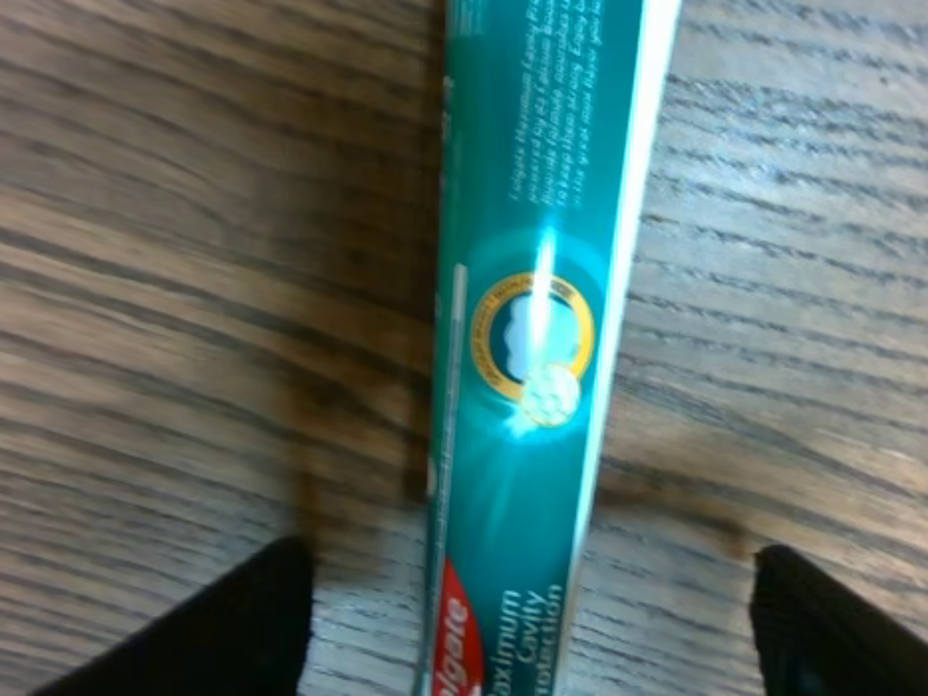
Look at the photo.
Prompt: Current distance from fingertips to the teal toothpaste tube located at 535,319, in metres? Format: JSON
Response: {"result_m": 0.042}

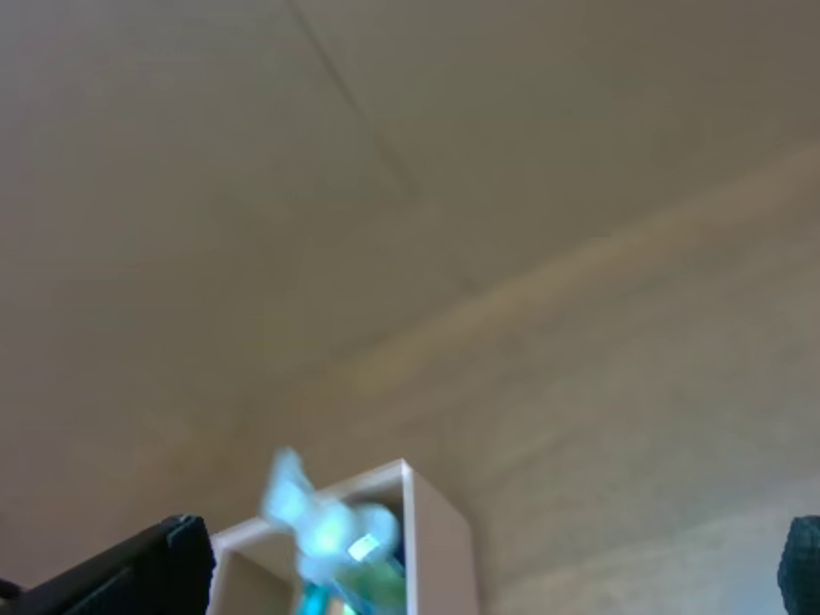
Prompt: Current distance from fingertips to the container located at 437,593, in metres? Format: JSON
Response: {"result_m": 0.343}

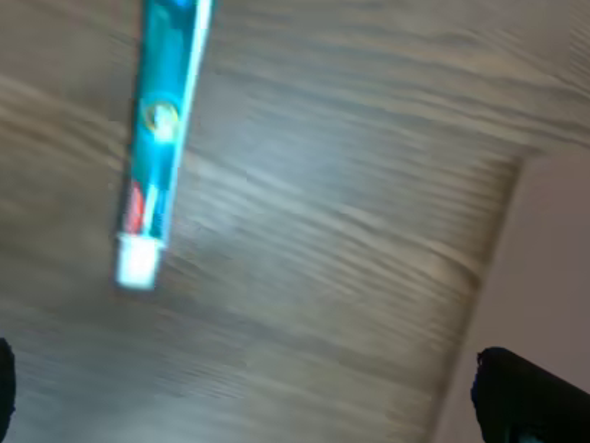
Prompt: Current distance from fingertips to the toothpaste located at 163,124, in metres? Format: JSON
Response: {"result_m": 0.147}

